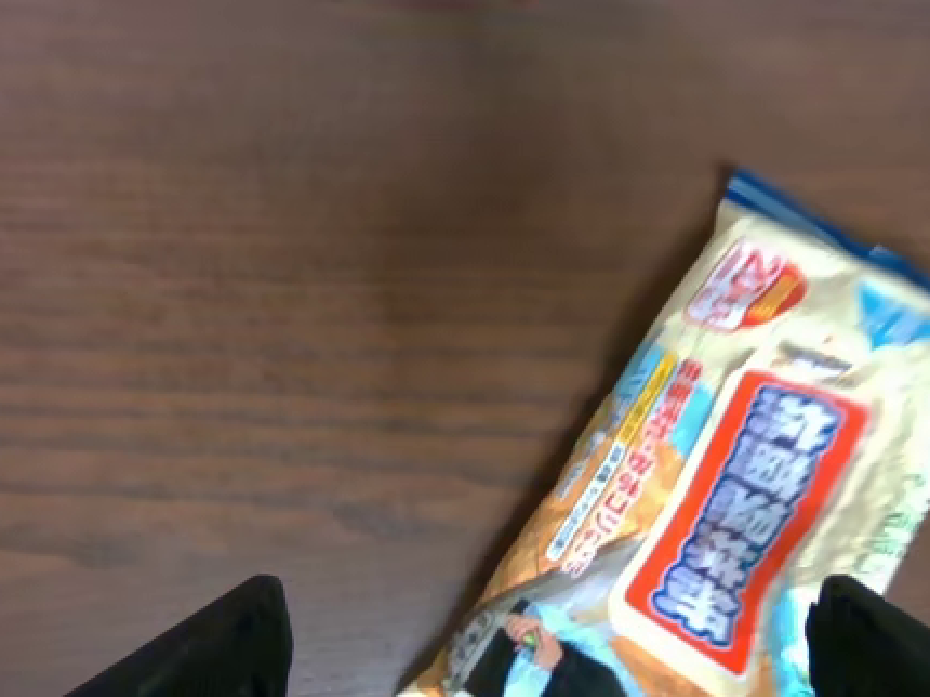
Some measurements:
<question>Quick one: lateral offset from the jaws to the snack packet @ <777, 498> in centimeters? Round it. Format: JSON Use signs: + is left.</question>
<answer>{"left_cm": -7}</answer>
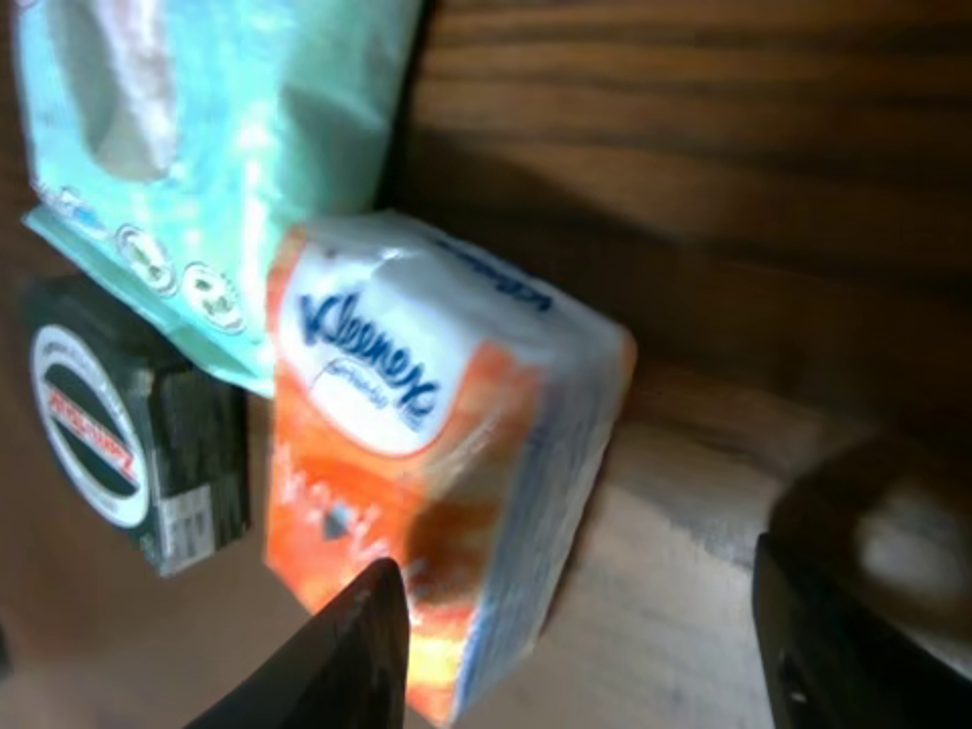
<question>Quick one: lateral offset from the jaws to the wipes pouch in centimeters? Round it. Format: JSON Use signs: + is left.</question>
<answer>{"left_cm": 5}</answer>
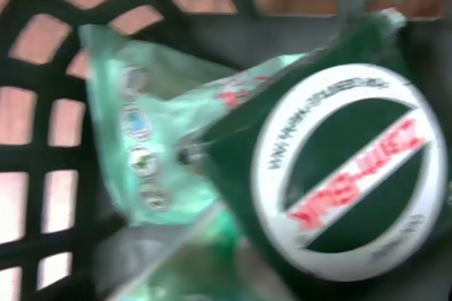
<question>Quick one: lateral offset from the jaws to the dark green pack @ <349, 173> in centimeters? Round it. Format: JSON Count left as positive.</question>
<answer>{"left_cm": -2}</answer>
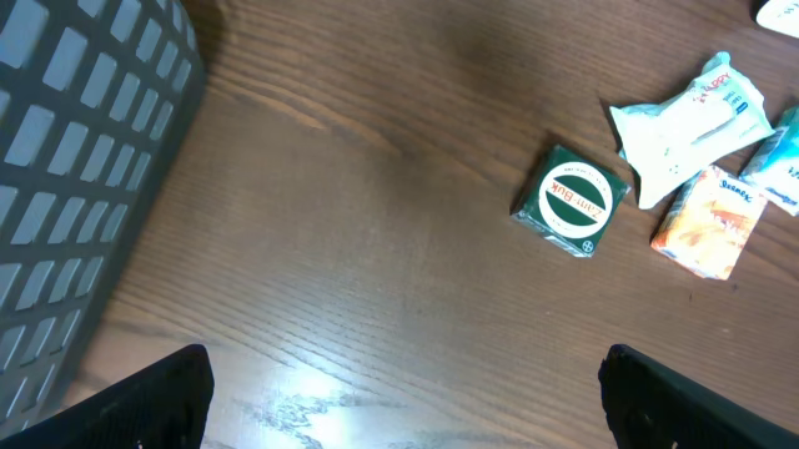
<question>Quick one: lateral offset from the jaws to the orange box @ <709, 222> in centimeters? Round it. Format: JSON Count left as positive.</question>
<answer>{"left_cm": -23}</answer>
